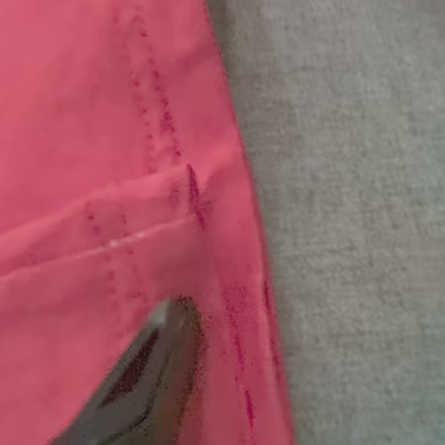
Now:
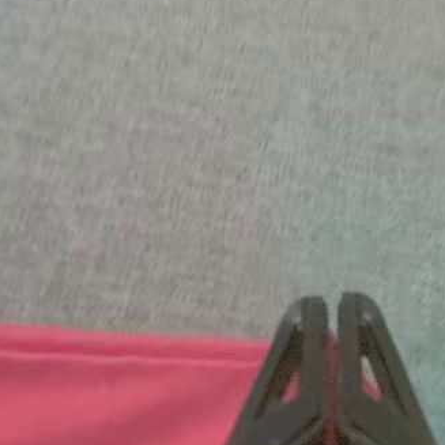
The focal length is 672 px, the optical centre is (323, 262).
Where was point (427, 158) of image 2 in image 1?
out of view
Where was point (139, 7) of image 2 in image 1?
out of view
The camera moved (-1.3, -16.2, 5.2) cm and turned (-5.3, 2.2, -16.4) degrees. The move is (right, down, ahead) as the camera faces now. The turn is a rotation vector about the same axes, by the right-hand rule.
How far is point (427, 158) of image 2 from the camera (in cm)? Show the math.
Match in image 1: out of view, so can't triangulate
Depth by eye ≈ 14.6 cm
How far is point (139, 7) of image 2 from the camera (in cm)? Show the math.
Match in image 1: out of view, so can't triangulate
Depth by eye ≈ 15.7 cm
